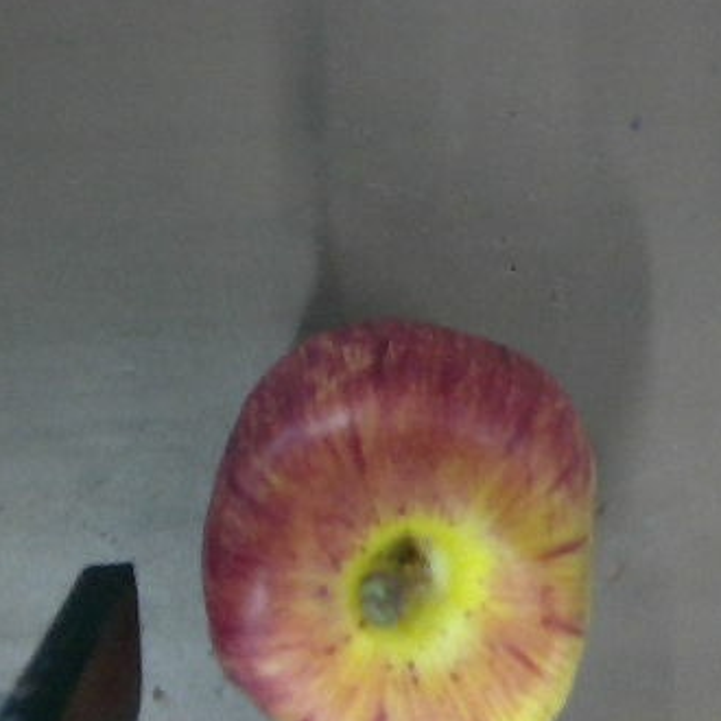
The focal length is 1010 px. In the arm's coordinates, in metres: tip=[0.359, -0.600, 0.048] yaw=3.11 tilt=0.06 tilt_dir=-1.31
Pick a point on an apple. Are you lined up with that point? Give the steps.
Apple: at (398, 536)
Where the gripper would land: (442, 587)
Error right in the picture ≈ -0.007 m
Error up in the picture ≈ 0.012 m
Picture right, in the arm's axes = (cos(yaw), sin(yaw)) = (cos(3.11), sin(3.11)) = (-1.000, 0.032)
Picture up, in the arm's axes = (-sin(yaw), cos(yaw)) = (-0.032, -1.000)
Move = error right × picture right + error up × picture up = -0.007 × (-1.000, 0.032) + 0.012 × (-0.032, -1.000) = (0.007, -0.012) m
Target = tip + move = (0.359, -0.600) + (0.007, -0.012) = (0.366, -0.612) m
Length of the move = √(0.007² + (-0.012)²) = 0.014 m
Lined up (within 0.02 m)? 0.014 < 0.02, so yes
